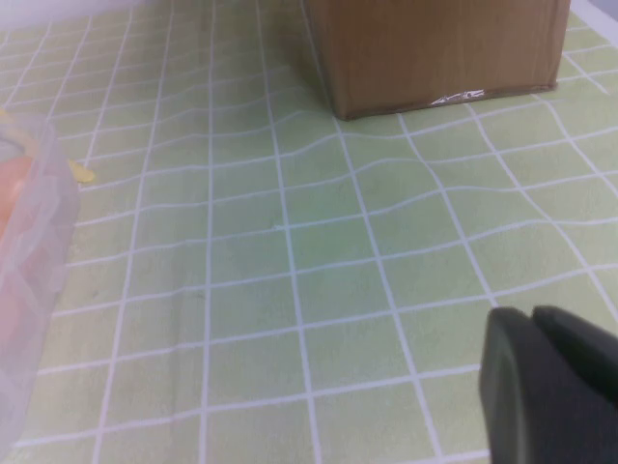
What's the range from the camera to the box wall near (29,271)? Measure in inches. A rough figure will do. Roughly 11 in.
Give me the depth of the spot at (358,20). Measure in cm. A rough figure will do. About 37 cm.
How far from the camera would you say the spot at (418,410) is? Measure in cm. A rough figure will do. 24 cm.
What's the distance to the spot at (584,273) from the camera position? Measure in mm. About 282 mm.
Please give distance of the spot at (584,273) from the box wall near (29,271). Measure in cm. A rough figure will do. That's roughly 27 cm.
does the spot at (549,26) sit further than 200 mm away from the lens yes
